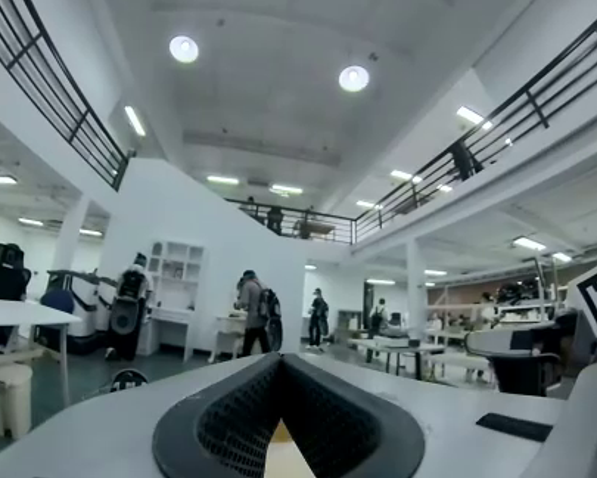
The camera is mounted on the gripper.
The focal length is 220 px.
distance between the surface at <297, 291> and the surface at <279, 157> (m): 5.09
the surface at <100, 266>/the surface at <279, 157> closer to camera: surface at <100, 266>
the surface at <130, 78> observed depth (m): 3.25
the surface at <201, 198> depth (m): 4.07
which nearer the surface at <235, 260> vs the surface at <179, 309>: surface at <179, 309>
